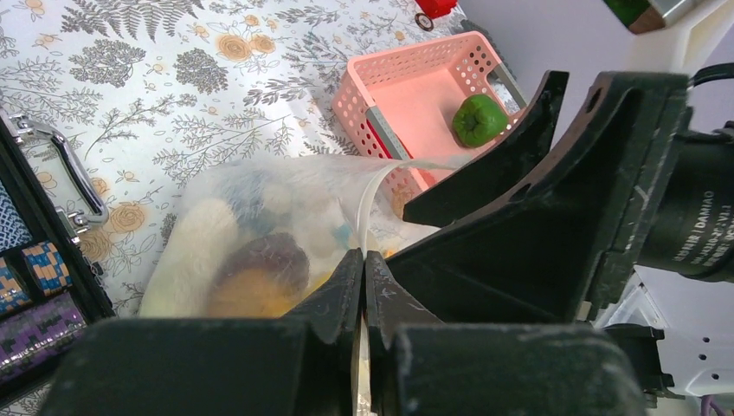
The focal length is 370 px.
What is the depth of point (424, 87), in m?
0.606
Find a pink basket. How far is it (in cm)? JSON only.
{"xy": [414, 81], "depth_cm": 60.0}
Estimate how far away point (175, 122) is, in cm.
39.9
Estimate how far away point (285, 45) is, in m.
0.506
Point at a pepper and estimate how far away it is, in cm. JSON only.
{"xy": [480, 119], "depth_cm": 54.8}
